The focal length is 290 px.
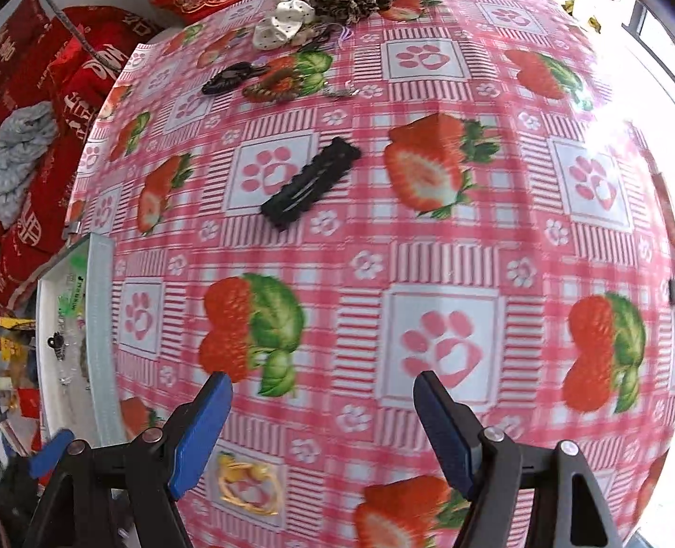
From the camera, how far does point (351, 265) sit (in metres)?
0.181

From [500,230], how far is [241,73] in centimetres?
28.9

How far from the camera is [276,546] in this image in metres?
0.149

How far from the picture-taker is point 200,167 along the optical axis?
0.237m

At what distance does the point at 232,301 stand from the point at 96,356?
16.9 centimetres

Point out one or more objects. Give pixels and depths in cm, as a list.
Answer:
- black hair clip [310,183]: 19.3 cm
- strawberry tablecloth [424,261]: 16.9 cm

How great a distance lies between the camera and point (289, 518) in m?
0.154

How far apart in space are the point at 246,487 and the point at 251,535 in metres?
0.054

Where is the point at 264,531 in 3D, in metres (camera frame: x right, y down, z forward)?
(-0.055, 0.199, 0.155)

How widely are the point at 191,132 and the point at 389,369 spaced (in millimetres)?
291

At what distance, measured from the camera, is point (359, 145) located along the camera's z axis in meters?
0.198

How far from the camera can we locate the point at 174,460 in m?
0.056

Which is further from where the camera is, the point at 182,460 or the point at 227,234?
the point at 227,234

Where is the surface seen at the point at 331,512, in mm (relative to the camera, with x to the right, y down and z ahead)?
(-1, 161, 148)

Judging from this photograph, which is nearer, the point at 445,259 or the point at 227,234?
the point at 445,259

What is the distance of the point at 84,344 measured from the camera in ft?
0.769

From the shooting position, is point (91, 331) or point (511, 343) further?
point (91, 331)

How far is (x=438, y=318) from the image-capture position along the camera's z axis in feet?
0.525
